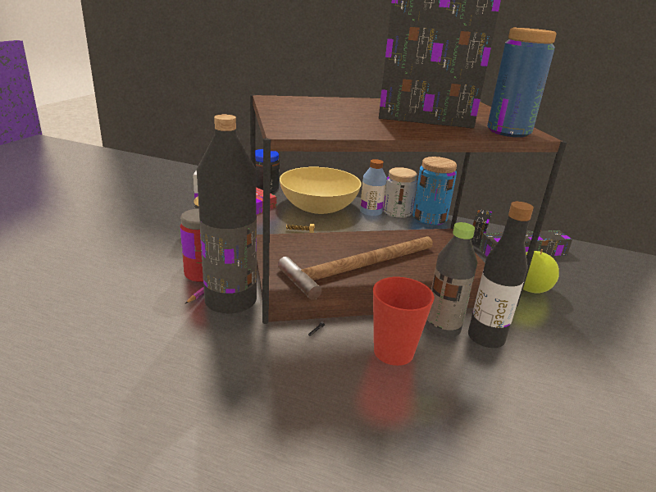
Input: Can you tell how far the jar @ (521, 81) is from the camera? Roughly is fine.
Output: ~710mm
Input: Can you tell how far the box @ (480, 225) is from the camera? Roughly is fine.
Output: ~1072mm
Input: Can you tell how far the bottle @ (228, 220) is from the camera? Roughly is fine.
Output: ~733mm
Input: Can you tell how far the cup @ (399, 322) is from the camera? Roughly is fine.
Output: ~678mm
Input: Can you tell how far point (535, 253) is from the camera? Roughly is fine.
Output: ~911mm
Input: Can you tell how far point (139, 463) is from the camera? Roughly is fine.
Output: ~554mm
